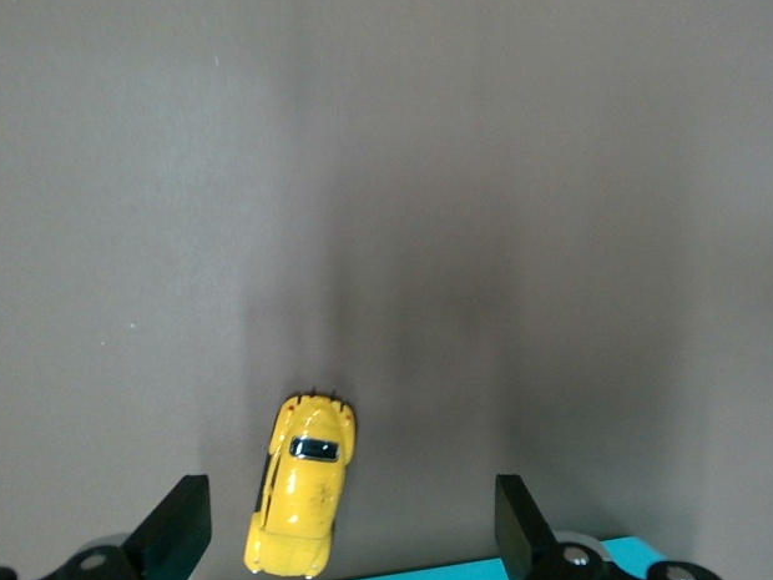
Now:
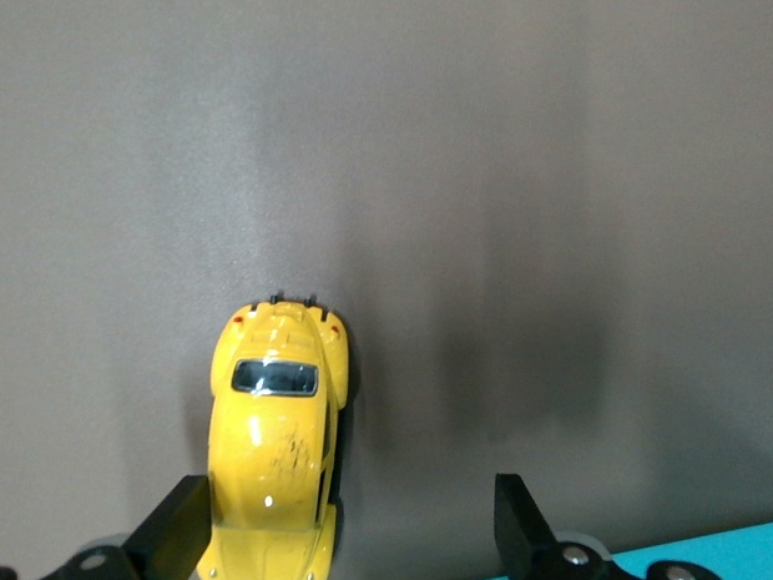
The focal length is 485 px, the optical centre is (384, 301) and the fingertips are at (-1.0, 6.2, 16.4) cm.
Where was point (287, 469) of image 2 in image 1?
[318, 504]
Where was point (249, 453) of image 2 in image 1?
[295, 493]
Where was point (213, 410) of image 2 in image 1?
[271, 464]
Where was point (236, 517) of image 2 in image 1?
[279, 529]
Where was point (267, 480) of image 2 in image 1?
[305, 509]
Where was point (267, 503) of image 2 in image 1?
[301, 522]
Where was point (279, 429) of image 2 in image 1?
[315, 480]
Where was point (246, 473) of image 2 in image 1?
[292, 505]
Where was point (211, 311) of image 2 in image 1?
[269, 394]
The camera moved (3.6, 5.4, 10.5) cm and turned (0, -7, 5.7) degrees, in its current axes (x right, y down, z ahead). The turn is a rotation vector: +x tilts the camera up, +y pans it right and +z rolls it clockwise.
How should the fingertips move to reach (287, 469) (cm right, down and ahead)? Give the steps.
In image 1: (318, 504)
Lens distortion: small
Without the rotation = (318, 504) rotated by (0, 7, -5.7) degrees = (398, 505)
Parallax in x = 398 - 287 = 111 px
Pixels from centre = 398 - 384 = 14 px
Depth = (focal length · move right - pixels from centre · move ahead) / parallax = (485 · 3.6 - 14 · 10.5) / 111 = (1746 - 147) / 111 = 1599 / 111 = 14.4 cm
Right of the camera = (x - centre x) · depth / focal length = (287 - 384) · 14.4 / 485 = -2.9 cm
Down from the camera = (y - centre y) · depth / focal length = (469 - 301) · 14.4 / 485 = 5.0 cm
Offset = (right, down, depth) - fingertips = (-2.9, 5.0, 14.4) - (-1.0, 6.2, 16.4) = (-1.9, -1.2, -2.0) cm
Between the fingers? maybe
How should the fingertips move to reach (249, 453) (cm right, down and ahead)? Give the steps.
In image 1: (295, 493)
Lens distortion: small
Without the rotation = (295, 493) rotated by (0, 7, -5.7) degrees = (374, 496)
Parallax in x = 374 - 249 = 125 px
Pixels from centre = 374 - 384 = -10 px
Depth = (focal length · move right - pixels from centre · move ahead) / parallax = (485 · 3.6 - (-10) · 10.5) / 125 = (1746 - (-105)) / 125 = 1851 / 125 = 14.8 cm
Right of the camera = (x - centre x) · depth / focal length = (249 - 384) · 14.8 / 485 = -4.1 cm
Down from the camera = (y - centre y) · depth / focal length = (453 - 301) · 14.8 / 485 = 4.6 cm
Offset = (right, down, depth) - fingertips = (-4.1, 4.6, 14.8) - (-1.0, 6.2, 16.4) = (-3.1, -1.6, -1.6) cm
Between the fingers? maybe
